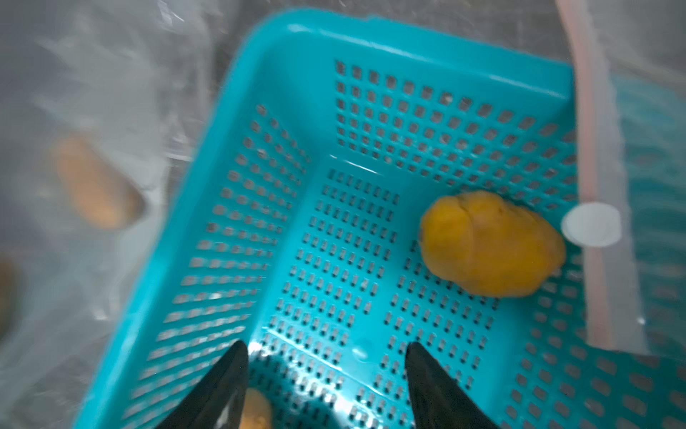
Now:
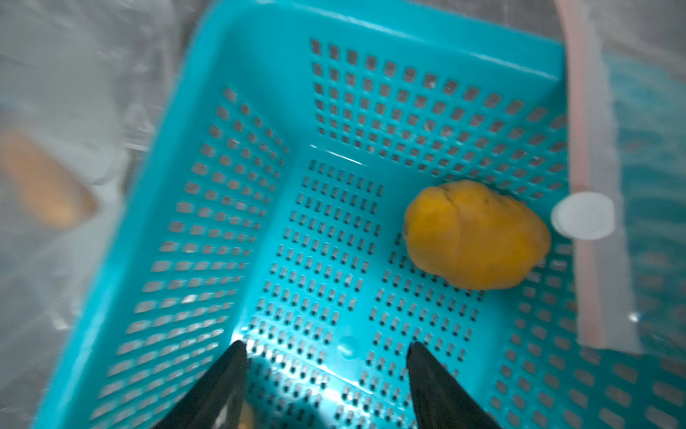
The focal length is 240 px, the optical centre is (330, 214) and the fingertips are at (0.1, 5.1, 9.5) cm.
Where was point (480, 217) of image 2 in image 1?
[494, 226]
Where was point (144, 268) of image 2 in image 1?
[183, 263]
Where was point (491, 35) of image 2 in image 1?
[504, 59]
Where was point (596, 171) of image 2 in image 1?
[604, 183]
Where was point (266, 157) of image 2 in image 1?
[290, 166]
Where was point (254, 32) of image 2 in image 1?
[287, 55]
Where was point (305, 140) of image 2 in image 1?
[326, 150]
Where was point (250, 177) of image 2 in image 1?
[275, 184]
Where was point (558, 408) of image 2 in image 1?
[574, 417]
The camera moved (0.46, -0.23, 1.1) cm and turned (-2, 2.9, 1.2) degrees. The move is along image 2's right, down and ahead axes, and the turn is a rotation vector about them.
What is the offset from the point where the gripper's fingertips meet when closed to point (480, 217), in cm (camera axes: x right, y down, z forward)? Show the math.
In image 1: (494, 226)
Lens distortion: small
With the camera's turn undone = (494, 226) rotated by (2, -2.9, -1.2) degrees = (477, 214)
Shift in x = 477 - 480 = -3 px, too small to triangulate
Estimated depth ≈ 13.9 cm
Right of the camera = (x - centre x) × depth / focal length = (480 - 330) × 13.9 / 240 = 8.7 cm
Down from the camera = (y - centre y) × depth / focal length = (217 - 214) × 13.9 / 240 = 0.2 cm
From the fingertips = (right, down, depth) - fingertips = (8.7, 0.2, 13.9) - (0.1, 5.1, 9.5) = (8.6, -4.9, 4.4) cm
Between the fingers? no
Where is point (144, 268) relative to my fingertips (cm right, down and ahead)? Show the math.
In image 1: (183, 263)
Lens distortion: small
With the camera's turn undone = (183, 263) rotated by (2, -2.9, -1.2) degrees = (168, 259)
Shift in x = 168 - 144 = 24 px
Pixels from centre = 168 - 330 = -162 px
Depth = (focal length × move right - pixels from centre × move ahead) / shift = (240 × 0.46 - (-162) × 1.1) / 24 = (110.4 - (-178.2)) / 24 = 288.6 / 24 = 12.0 cm
Right of the camera ≈ -9.3 cm
Down from the camera ≈ 2.5 cm
From the fingertips = (right, down, depth) - fingertips = (-9.3, 2.5, 12.0) - (0.1, 5.1, 9.5) = (-9.4, -2.6, 2.5) cm
Between the fingers? no
